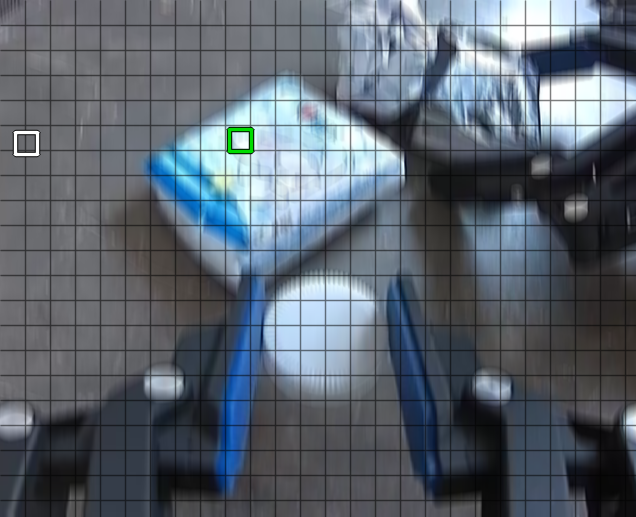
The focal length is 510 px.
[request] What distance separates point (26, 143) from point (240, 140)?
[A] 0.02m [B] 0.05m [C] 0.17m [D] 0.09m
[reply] [D]
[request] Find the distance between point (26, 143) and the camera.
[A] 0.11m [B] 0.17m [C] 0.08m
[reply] [B]
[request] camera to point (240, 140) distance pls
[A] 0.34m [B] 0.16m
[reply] [B]
